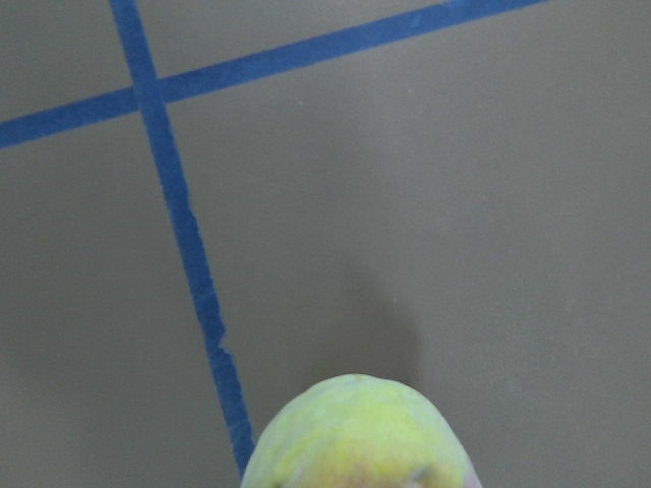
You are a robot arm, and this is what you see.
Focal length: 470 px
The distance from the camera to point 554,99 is 19.2 centimeters.
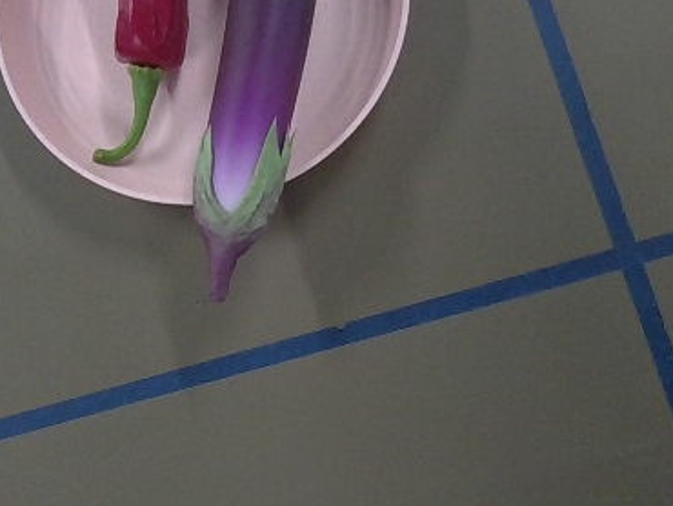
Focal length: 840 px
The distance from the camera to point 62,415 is 40.2 centimeters.
